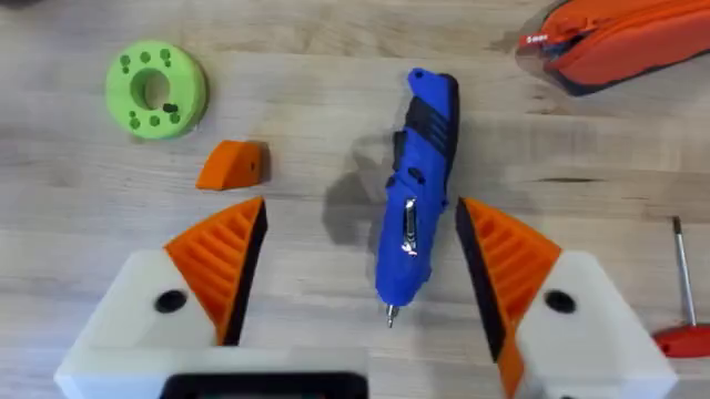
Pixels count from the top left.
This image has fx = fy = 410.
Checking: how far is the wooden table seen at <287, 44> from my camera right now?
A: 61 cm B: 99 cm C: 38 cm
C

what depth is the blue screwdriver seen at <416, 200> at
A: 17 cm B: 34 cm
B

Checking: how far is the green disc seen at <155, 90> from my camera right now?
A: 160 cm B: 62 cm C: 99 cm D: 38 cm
D

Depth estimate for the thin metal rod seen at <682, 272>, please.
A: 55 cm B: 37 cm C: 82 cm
B

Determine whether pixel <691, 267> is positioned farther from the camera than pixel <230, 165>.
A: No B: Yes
B

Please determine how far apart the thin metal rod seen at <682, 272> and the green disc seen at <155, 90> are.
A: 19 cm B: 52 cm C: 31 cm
B

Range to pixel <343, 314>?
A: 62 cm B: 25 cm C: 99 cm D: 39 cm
D

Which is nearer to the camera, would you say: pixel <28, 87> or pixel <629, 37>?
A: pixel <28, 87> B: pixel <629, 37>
B

